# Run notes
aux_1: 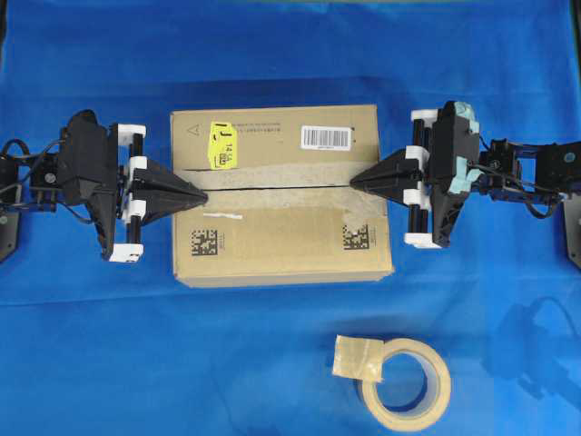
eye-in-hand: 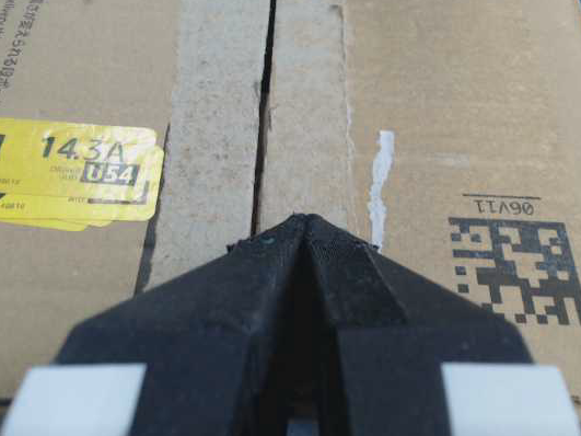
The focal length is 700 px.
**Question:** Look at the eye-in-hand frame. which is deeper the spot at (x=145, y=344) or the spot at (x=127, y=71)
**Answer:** I think the spot at (x=127, y=71).

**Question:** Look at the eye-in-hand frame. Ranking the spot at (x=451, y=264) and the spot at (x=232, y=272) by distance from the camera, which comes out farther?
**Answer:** I think the spot at (x=451, y=264).

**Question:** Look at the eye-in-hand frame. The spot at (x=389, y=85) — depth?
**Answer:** Roughly 17.7 cm.

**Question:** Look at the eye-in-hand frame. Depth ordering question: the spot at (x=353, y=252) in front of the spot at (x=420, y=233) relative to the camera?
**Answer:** yes

